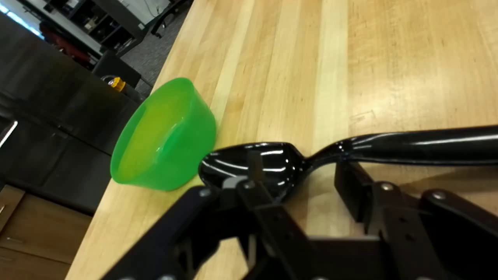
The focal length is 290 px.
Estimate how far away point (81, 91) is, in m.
2.19
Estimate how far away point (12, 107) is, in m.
1.82
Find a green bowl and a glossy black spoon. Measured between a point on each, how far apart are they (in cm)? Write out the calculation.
Green bowl: at (194, 136), depth ≈ 25.6 cm
Glossy black spoon: at (420, 145), depth ≈ 13.2 cm
Gap across the image ≈ 12.8 cm
Depth gap = 25.6 - 13.2 = 12.4 cm
Distance = sqrt(gap across the image^2 + depth gap^2) = sqrt(12.8^2 + 12.4^2) = 17.8 cm
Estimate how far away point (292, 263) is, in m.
0.07
